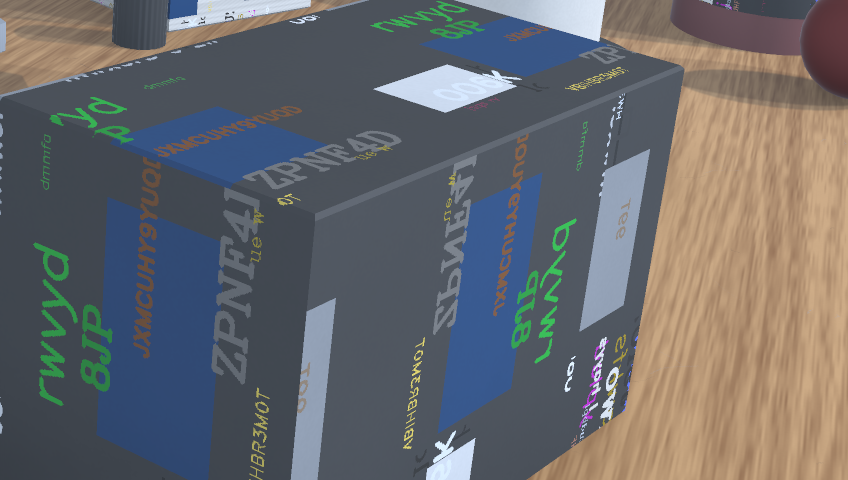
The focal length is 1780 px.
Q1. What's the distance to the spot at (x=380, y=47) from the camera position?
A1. 36.5 centimeters.

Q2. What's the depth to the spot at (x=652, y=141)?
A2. 37.5 centimeters from the camera.

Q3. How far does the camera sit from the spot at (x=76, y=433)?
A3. Roughly 32.3 centimeters from the viewpoint.

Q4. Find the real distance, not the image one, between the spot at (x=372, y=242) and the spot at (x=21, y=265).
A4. I'd say 6.9 centimeters.

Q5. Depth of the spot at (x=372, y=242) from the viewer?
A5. About 29.3 centimeters.

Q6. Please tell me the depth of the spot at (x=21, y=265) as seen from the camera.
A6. About 31.9 centimeters.

